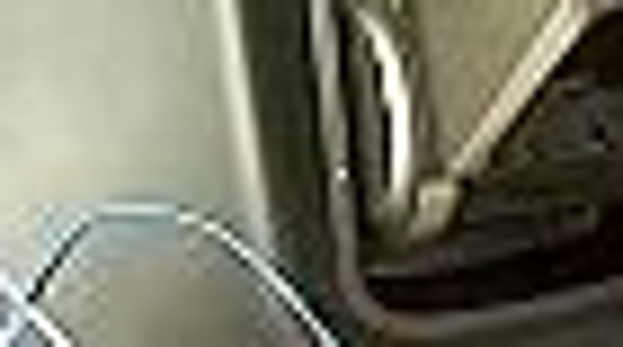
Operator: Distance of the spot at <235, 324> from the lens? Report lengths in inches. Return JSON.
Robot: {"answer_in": 15.1}
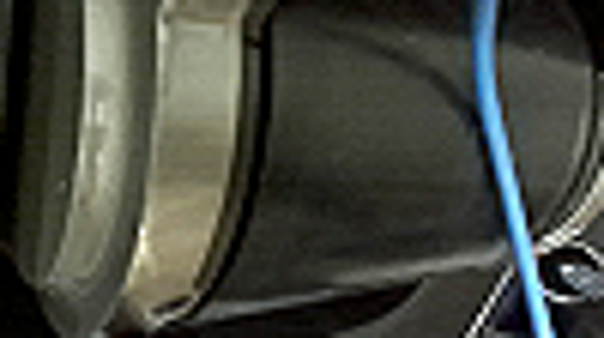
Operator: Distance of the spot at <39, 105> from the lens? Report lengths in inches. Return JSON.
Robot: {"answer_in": 4.6}
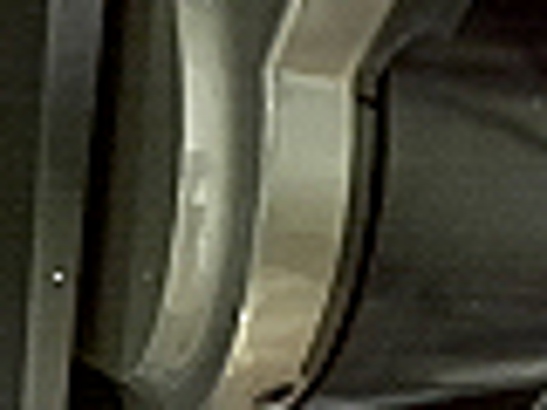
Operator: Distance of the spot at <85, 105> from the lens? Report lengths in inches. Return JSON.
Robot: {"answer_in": 5.3}
